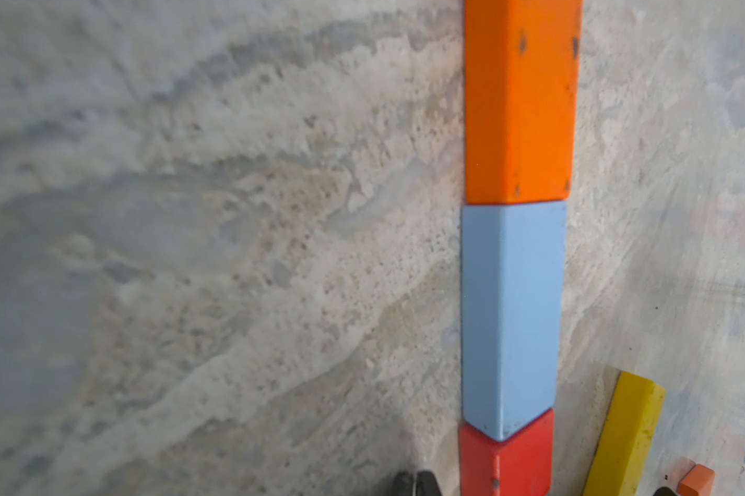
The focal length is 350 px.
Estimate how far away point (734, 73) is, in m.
0.220
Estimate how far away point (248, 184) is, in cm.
6.1
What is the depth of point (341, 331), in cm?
7.7
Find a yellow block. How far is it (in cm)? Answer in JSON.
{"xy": [626, 444], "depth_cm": 17.1}
